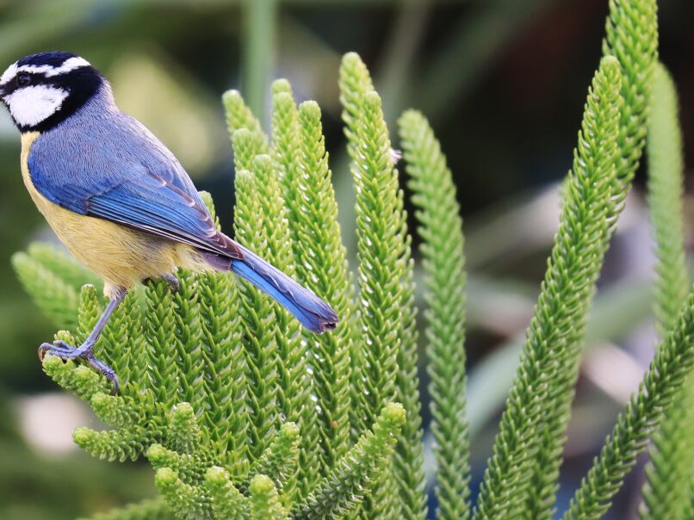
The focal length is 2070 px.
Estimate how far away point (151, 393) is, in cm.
48.5
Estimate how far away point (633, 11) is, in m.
0.49
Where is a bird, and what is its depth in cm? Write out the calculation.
Location: (120, 195)
Edge pixels: (2, 74), (319, 332)
Span in pixels = sqrt((319 - 2)**2 + (332 - 74)**2) = 409 px
Real span ~ 10.8 cm
Depth = focal length * real span / span in pixels = 2070 * 10.8 / 409 = 54.7 cm
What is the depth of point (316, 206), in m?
0.50
